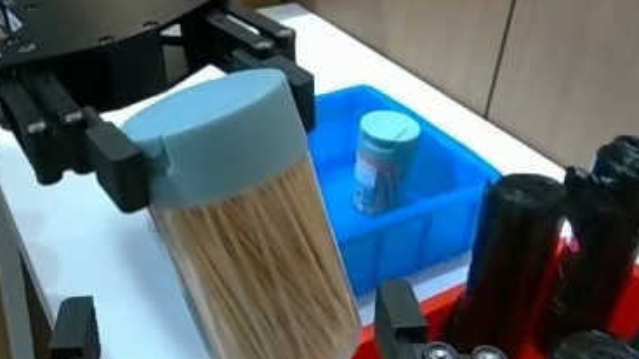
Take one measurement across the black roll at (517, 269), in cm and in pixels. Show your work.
True size ≈ 3.6 cm
Endpoints: (472, 258), (543, 276)
Apparent size = sqrt((543 - 472)^2 + (276 - 258)^2) = 73 px
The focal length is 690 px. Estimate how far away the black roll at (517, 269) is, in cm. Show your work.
Distance from the camera = focal length * true size / apparent size = 690 * 3.6 / 73 = 34.0 cm
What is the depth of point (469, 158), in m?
0.539
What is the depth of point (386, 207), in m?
0.570
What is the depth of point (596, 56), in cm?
60.2
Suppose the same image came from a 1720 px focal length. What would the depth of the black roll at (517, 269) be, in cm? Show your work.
Distance from the camera = focal length * true size / apparent size = 1720 * 3.6 / 73 = 84.8 cm
